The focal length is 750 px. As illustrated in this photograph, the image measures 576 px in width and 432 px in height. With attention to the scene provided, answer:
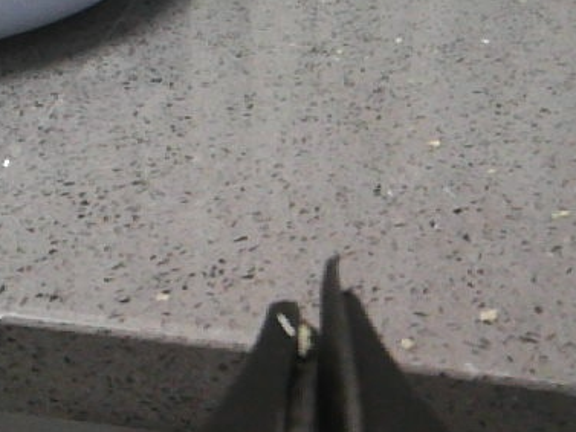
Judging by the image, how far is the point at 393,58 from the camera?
281 millimetres

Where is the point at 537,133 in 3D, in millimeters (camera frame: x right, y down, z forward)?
(81, -27, 244)

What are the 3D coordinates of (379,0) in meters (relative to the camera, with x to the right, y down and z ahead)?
(0.040, -0.094, 0.320)

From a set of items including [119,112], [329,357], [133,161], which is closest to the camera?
[329,357]

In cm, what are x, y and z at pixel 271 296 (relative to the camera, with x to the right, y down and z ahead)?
(-0.4, 2.0, 18.8)

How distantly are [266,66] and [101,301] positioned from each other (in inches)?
4.84

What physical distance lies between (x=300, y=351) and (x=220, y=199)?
123mm

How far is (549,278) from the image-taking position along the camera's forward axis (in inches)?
7.62

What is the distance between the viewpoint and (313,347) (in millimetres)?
99

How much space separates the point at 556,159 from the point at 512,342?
0.079 m

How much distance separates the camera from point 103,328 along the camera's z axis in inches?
7.11

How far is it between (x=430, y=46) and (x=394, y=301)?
0.450 ft

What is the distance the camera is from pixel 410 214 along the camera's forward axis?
0.212 m

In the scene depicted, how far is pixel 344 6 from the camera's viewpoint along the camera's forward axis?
31.6cm

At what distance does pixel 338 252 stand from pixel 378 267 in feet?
0.038

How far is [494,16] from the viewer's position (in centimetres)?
31.0

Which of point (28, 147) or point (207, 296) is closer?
point (207, 296)

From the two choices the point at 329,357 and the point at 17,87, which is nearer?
the point at 329,357

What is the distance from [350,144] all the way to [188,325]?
0.086 meters

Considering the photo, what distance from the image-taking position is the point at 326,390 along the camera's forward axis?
3.84 inches

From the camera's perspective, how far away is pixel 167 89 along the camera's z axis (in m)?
0.261

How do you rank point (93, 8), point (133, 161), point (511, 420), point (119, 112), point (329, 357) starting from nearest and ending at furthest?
point (329, 357) < point (511, 420) < point (133, 161) < point (119, 112) < point (93, 8)

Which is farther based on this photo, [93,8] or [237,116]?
[93,8]
